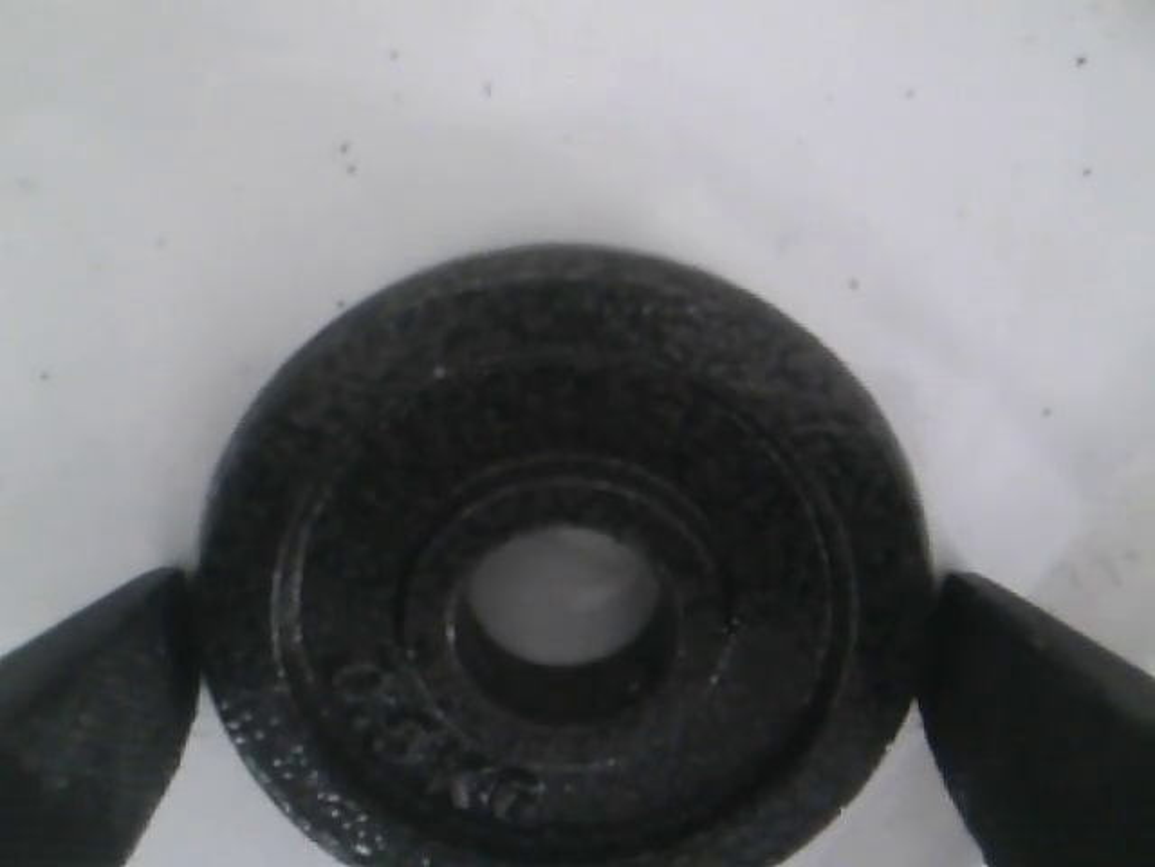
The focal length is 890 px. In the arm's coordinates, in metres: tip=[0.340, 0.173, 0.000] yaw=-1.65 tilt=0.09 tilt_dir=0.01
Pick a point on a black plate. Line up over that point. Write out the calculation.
Black plate: at (562, 416)
Where the gripper would land: (569, 631)
Offset right in the image ~ -0.002 m
Offset up in the image ~ 0.033 m
Image right, in the arm's axes = (cos(yaw), sin(yaw)) = (cos(-1.65), sin(-1.65)) = (-0.079, -0.997)
Image up, in the arm's axes = (-sin(yaw), cos(yaw)) = (0.997, -0.079)
Move = offset right * image right + offset up * image up = -0.002 * (-0.079, -0.997) + 0.033 * (0.997, -0.079) = (0.033, -0.001) m
Target = tip + move = (0.340, 0.173) + (0.033, -0.001) = (0.373, 0.172) m
Length of the move = sqrt(0.033**2 + (-0.001)**2) = 0.033 m
Lined up before the move (within 0.02 m)? 0.033 >= 0.02, so no
